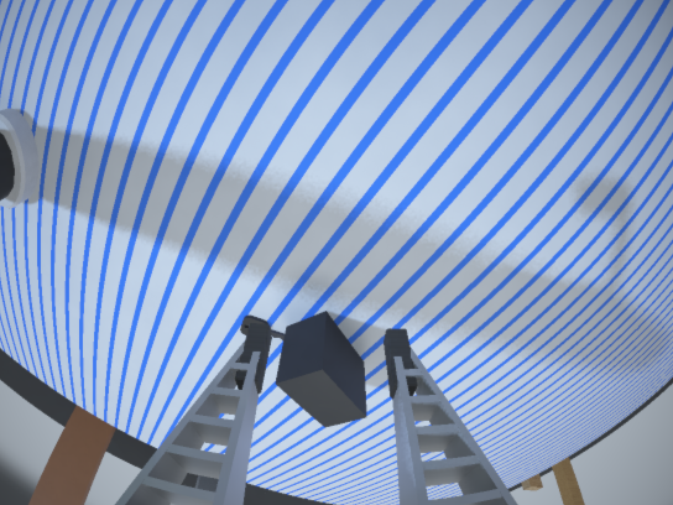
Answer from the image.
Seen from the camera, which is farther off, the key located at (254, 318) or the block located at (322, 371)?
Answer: The key, it's more distant.
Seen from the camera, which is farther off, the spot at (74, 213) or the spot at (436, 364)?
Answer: The spot at (436, 364), it's more distant.
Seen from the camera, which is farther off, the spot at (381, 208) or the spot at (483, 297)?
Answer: The spot at (483, 297), it's more distant.
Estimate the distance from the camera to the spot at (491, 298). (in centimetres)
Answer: About 23.7 centimeters.
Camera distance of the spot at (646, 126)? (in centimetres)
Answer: About 15.4 centimeters.
